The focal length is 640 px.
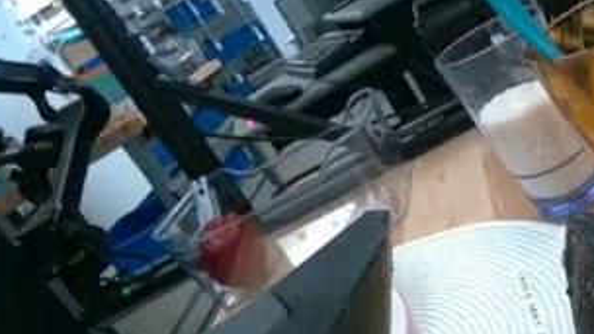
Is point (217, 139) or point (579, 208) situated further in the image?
point (217, 139)

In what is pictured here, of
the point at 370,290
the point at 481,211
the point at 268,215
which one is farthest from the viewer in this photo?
the point at 268,215

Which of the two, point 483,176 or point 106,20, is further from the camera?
point 106,20

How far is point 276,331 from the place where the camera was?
6.8cm

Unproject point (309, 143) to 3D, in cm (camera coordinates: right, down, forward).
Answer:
(1.9, -3.0, 83.0)

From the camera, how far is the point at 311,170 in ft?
2.65

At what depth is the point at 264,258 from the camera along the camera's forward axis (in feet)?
2.45

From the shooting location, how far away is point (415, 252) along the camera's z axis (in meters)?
0.55

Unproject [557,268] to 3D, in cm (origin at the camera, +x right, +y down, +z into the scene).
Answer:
(17.4, 6.9, 40.5)

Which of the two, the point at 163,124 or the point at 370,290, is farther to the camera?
the point at 163,124

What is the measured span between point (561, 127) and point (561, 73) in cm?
16.0

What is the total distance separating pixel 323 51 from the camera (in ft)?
5.03

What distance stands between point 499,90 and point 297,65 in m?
1.18

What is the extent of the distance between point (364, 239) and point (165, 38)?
17.337 feet

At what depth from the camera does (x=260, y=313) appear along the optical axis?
0.239ft

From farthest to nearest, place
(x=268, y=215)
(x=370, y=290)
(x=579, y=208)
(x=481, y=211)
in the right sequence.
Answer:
(x=268, y=215), (x=481, y=211), (x=579, y=208), (x=370, y=290)

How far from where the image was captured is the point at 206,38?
5.15 meters

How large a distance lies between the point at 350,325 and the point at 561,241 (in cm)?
40.1

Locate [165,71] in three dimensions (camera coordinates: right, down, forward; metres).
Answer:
(-0.162, -0.122, 0.847)

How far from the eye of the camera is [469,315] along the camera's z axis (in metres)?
0.42

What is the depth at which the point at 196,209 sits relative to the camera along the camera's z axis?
2.707 feet

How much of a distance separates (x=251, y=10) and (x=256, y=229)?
14.913 feet

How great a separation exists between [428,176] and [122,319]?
1.671 ft
